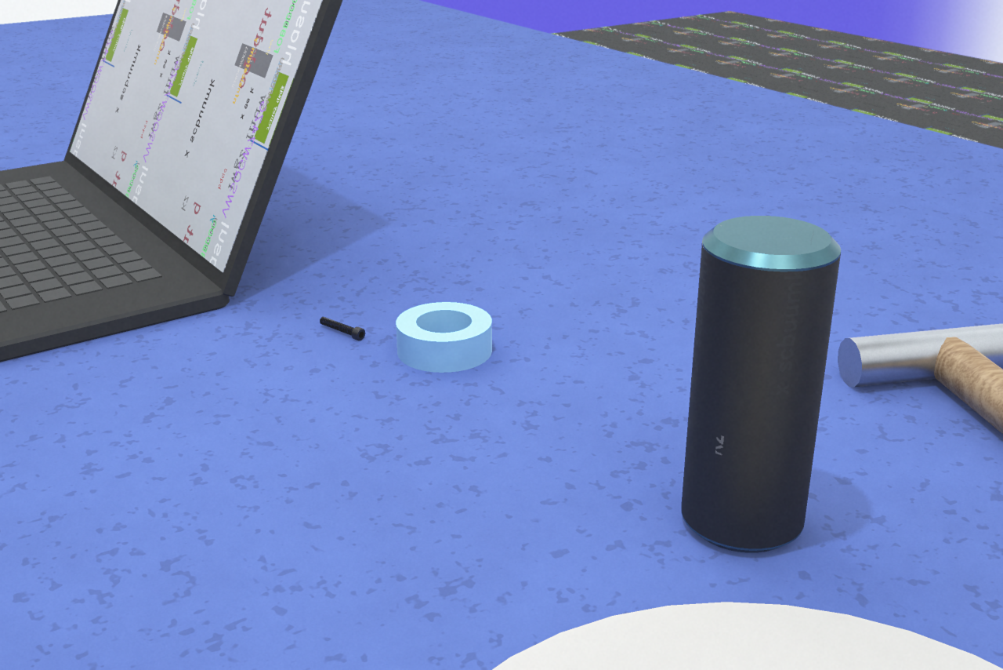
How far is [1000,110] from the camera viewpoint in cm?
432.3

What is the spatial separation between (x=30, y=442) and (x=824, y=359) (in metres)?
0.381

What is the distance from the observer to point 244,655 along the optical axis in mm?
419

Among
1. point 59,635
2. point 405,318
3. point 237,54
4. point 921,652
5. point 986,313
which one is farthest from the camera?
point 237,54

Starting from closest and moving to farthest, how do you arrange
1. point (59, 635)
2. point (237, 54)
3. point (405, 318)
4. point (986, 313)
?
point (59, 635)
point (405, 318)
point (986, 313)
point (237, 54)

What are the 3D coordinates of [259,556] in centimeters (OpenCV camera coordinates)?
(-10.2, 9.3, 47.5)

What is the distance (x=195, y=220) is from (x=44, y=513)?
294 mm

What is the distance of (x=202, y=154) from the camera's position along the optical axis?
2.508 feet

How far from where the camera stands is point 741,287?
1.398ft

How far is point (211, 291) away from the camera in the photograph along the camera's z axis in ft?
2.309

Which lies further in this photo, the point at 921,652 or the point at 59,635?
the point at 59,635

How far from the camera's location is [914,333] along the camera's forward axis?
61.3cm

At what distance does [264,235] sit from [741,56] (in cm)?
478.0

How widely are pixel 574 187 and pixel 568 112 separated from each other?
0.833 ft

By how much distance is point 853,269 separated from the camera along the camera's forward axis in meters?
0.769

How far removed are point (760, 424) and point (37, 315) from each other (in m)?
0.442

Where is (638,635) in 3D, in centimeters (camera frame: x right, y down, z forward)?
(5.0, 10.9, 40.9)

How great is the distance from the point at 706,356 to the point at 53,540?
0.287 metres

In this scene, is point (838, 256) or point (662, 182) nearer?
point (838, 256)

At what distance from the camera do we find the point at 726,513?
0.467 metres

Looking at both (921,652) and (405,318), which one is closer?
(921,652)

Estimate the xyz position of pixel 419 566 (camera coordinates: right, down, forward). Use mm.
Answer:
(-34, 96, 468)

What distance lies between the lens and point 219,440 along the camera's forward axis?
1.843ft
